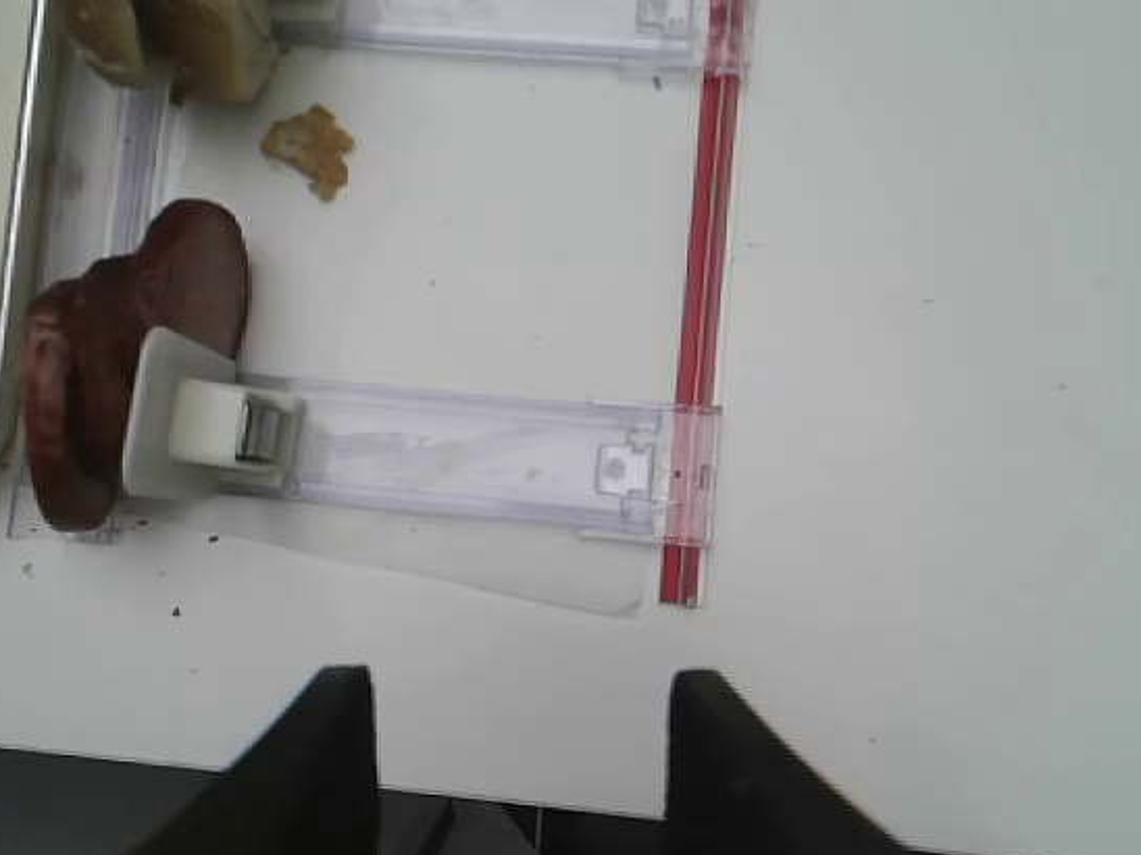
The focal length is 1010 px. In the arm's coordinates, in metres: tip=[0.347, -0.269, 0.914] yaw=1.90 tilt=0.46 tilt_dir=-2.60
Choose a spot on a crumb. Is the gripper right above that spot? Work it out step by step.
Crumb: pixel (307, 140)
Spot straight below the gripper: (579, 629)
Offset right in the picture ≈ -0.076 m
Offset up in the picture ≈ 0.138 m
Picture right, in the arm's axes = (cos(yaw), sin(yaw)) = (cos(1.90), sin(1.90)) = (-0.323, 0.946)
Picture up, in the arm's axes = (-sin(yaw), cos(yaw)) = (-0.946, -0.323)
Move = offset right · picture right + offset up · picture up = -0.076 · (-0.323, 0.946) + 0.138 · (-0.946, -0.323) = (-0.106, -0.116) m
New position = tip + move = (0.347, -0.269) + (-0.106, -0.116) = (0.241, -0.385) m
Length of the move = √((-0.106)² + (-0.116)²) = 0.157 m
Lined up (within 0.02 m)? 0.157 ≥ 0.02, so no
